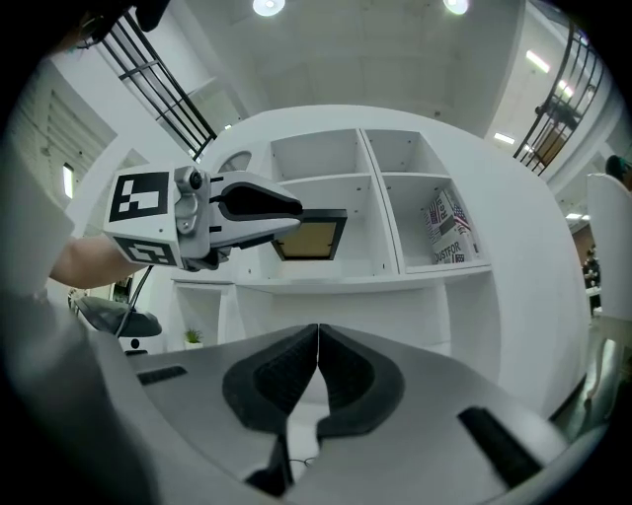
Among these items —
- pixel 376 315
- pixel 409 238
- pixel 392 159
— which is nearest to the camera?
pixel 376 315

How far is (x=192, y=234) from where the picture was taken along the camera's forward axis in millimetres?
117

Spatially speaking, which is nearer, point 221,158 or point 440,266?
point 440,266

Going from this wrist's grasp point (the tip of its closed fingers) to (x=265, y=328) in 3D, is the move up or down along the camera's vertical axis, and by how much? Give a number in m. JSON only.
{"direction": "down", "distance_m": 0.226}

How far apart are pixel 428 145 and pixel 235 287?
2.849 ft

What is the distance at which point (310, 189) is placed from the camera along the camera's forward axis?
0.48 m

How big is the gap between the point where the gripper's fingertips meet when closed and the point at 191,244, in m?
0.13

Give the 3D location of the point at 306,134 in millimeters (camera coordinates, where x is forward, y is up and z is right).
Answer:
(563, 524, -51)

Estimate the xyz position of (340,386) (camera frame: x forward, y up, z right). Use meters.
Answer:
(0.075, -0.085, 0.014)

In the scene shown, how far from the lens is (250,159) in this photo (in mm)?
534

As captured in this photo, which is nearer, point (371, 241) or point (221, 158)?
point (371, 241)

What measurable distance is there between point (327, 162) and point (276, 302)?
0.72 meters

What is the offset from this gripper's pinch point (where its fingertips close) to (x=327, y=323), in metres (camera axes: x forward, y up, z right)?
(0.429, -0.219, 0.042)

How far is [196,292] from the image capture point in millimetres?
467

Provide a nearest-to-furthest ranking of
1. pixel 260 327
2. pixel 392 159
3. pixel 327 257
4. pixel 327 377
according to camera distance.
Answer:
pixel 327 377 → pixel 327 257 → pixel 260 327 → pixel 392 159

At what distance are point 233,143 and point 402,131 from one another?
69.36 inches

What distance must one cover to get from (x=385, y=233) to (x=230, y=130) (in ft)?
8.61

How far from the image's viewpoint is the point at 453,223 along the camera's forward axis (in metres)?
0.37

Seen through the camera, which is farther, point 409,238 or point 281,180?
point 281,180

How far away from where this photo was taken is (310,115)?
4.079 ft

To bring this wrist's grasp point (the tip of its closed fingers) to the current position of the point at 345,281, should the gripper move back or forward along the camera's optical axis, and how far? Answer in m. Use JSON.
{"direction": "forward", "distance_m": 0.215}

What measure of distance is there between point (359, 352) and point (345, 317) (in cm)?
51.6

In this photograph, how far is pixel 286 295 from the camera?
0.59 meters

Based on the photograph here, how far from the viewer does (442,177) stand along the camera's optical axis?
0.38 metres

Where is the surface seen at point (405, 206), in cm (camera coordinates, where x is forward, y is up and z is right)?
(54.5, 18.5, 35.6)

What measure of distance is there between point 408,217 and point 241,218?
685mm

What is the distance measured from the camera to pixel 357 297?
553mm
